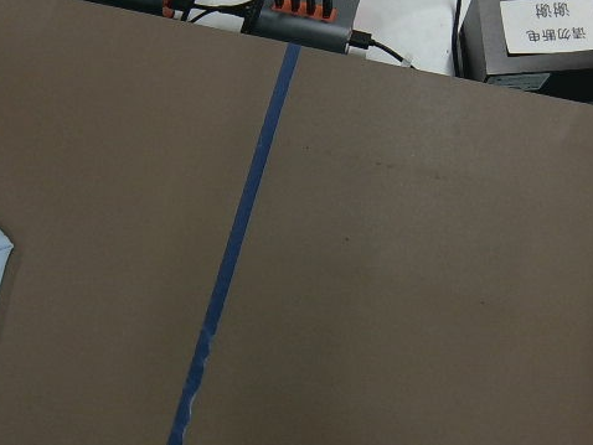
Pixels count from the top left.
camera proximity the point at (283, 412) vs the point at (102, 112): the point at (283, 412)
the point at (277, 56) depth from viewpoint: 43.3cm
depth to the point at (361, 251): 39.6cm
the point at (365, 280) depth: 39.2cm
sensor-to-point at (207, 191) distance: 41.4cm
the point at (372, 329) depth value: 38.4cm
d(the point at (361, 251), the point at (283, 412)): 11.9cm
